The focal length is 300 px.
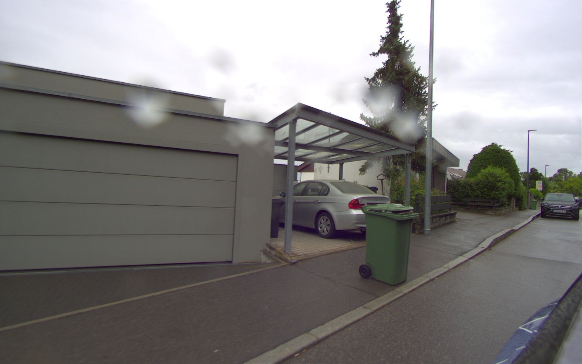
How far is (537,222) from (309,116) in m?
14.5

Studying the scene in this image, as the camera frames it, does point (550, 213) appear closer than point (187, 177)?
No

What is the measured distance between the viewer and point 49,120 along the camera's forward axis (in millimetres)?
4964

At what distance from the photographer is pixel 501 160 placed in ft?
68.4

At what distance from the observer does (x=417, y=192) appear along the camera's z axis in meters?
8.93

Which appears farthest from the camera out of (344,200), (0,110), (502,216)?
(502,216)

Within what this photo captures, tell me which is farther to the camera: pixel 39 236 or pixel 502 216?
pixel 502 216

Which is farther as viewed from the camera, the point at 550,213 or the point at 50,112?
the point at 550,213

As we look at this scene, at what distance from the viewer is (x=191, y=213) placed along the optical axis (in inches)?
231

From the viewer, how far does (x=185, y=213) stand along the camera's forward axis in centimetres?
582

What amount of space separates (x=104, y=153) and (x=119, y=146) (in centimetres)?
27

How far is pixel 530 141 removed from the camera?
30754 mm

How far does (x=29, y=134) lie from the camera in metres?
4.89

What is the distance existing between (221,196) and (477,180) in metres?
17.0

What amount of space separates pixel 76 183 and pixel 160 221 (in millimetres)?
1493

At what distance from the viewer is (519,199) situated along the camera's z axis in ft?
81.3

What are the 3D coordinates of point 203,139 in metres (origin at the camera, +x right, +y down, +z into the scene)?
(-1.64, -0.73, 5.93)

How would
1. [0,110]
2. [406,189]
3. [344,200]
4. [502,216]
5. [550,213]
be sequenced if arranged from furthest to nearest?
[550,213] > [502,216] > [406,189] > [344,200] > [0,110]

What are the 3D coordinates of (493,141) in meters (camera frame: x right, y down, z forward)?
(15.30, -2.64, 22.29)

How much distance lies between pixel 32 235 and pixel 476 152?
25911 millimetres

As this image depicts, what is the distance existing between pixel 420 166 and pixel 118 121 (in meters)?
10.3

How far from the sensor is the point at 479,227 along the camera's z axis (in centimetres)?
942

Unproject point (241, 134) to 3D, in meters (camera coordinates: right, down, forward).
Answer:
(-0.95, -0.87, 6.24)
